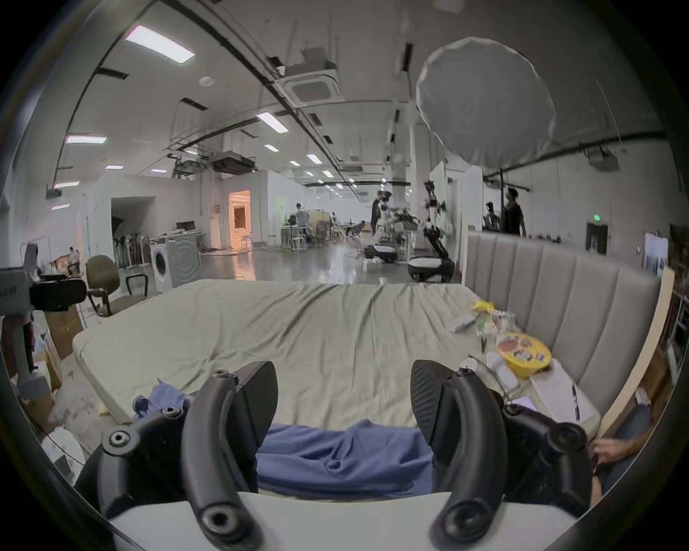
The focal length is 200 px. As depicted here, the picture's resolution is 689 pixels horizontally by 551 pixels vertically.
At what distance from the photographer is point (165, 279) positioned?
210.5cm

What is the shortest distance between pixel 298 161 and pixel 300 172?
44.0cm

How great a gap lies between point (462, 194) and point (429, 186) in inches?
32.92

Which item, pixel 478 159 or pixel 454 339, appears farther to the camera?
pixel 478 159

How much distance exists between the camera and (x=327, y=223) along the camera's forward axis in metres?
6.74

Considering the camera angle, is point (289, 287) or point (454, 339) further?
point (289, 287)

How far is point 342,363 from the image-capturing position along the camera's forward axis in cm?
52.7

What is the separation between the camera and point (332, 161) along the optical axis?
7046mm

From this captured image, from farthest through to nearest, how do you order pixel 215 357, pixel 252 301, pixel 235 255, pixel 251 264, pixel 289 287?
pixel 235 255 > pixel 251 264 > pixel 289 287 > pixel 252 301 > pixel 215 357

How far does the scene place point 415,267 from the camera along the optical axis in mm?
2871

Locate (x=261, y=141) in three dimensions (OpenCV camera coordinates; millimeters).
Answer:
(-3208, -5173, 6351)

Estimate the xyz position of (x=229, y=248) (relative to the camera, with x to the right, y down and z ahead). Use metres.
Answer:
(-4.275, -1.023, 6.741)

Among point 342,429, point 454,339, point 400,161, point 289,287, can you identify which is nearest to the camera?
point 342,429

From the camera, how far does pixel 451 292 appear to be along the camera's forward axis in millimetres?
1039

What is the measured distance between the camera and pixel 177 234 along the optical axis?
2190mm

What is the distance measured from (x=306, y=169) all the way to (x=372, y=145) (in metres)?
2.74

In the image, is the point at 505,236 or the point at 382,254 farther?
the point at 382,254

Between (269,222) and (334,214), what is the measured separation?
2.38 metres

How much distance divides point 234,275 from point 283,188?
4834 mm

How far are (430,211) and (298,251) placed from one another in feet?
13.93

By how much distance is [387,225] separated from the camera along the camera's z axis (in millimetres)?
4114

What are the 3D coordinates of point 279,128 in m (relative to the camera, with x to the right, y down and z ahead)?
(-1.635, -3.707, 4.081)

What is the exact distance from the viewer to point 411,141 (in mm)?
5215
